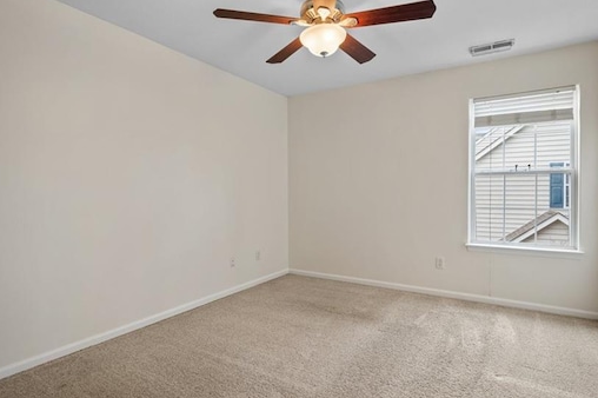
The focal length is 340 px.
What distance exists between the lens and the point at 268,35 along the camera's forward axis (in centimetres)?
296

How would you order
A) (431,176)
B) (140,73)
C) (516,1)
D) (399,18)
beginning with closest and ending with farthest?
(399,18)
(516,1)
(140,73)
(431,176)

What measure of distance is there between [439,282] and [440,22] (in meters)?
2.64

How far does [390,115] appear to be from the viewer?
4.10 metres

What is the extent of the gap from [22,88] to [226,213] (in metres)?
2.12

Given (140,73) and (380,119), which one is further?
(380,119)

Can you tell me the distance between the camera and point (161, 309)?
3250mm

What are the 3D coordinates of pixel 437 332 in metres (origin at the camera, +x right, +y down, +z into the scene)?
(1.16, 1.11, 2.88)

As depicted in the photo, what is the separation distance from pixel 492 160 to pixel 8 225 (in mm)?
4206

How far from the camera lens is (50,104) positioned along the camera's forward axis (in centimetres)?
246

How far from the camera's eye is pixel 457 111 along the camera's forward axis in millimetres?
3682

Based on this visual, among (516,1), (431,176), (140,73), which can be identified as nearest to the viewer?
(516,1)

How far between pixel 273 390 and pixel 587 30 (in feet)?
12.1

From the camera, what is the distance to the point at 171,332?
294cm

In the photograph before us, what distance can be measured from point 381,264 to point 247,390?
251 cm

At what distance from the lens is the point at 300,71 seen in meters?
3.81

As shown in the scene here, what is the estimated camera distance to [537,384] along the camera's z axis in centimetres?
211

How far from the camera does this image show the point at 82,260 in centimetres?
266

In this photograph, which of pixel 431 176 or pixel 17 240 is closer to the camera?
pixel 17 240

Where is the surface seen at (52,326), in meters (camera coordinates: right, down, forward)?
(-1.74, 0.90, 2.50)

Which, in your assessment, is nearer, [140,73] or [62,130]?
[62,130]

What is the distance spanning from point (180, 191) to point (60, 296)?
1296 mm

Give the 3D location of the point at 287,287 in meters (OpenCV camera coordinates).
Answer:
(-0.13, 1.08, 4.21)
